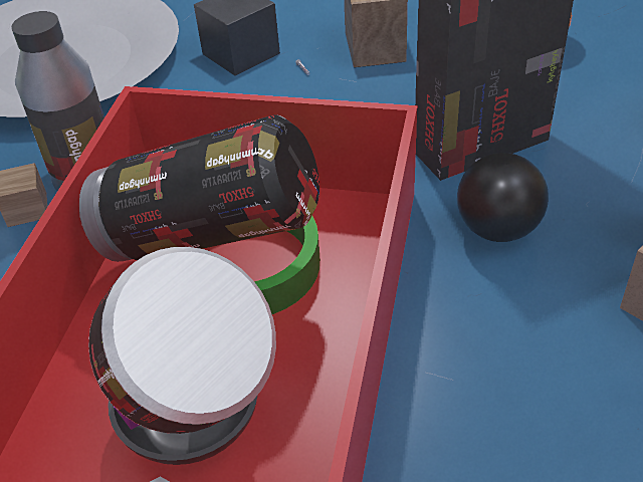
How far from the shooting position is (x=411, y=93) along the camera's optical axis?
25.88 inches

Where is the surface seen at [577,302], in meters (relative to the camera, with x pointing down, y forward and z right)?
(0.037, 0.494, 0.154)

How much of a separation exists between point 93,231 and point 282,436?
0.163 meters

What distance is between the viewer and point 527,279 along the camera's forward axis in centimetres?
50.9

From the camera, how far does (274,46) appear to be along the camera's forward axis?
27.66 inches

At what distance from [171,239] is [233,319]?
95mm

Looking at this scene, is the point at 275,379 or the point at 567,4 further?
the point at 567,4

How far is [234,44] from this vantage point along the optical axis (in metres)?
0.672

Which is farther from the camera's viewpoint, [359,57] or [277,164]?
[359,57]

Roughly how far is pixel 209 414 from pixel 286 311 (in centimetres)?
14.1

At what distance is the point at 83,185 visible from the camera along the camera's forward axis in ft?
1.581

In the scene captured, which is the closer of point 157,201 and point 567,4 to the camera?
point 157,201

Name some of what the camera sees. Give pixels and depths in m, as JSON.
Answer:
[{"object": "block", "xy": [237, 32], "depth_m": 0.667}, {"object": "bottle", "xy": [55, 92], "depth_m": 0.528}, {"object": "plate", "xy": [87, 26], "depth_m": 0.758}, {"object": "cube", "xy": [20, 194], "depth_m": 0.554}]

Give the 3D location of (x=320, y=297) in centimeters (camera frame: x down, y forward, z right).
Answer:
(3.5, 50.4, 0.0)

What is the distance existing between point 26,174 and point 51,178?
0.025m

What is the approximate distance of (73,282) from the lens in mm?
498

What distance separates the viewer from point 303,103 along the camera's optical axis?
1.732 ft

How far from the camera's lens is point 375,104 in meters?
0.522
